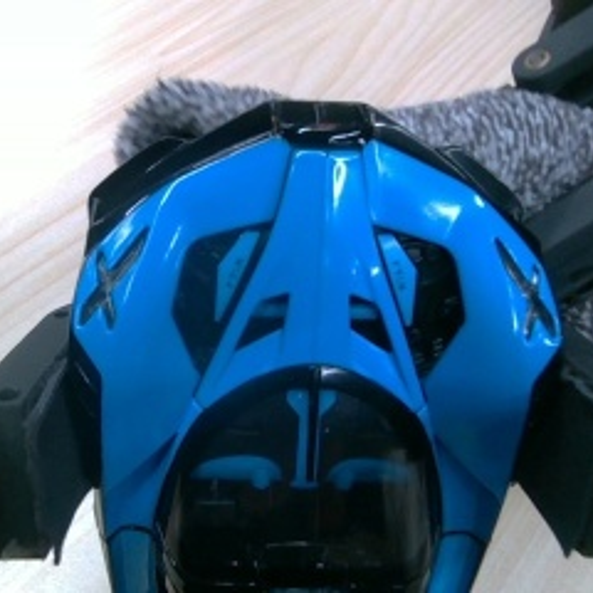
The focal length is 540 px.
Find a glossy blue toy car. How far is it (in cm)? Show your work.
Position in the image: (317, 319)
Opposite edges: (72, 348), (559, 344)
Apparent span = √((559 − 72)² + (348 − 344)²) = 487 px
Physical span ≈ 6.3 cm
Distance = focal length × physical span / apparent span = 540 × 6.3 / 487 = 7.0 cm
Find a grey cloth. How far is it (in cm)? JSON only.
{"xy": [547, 142], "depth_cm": 9.5}
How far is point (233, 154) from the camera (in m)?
0.07
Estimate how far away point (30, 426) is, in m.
0.07
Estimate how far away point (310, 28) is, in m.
0.32
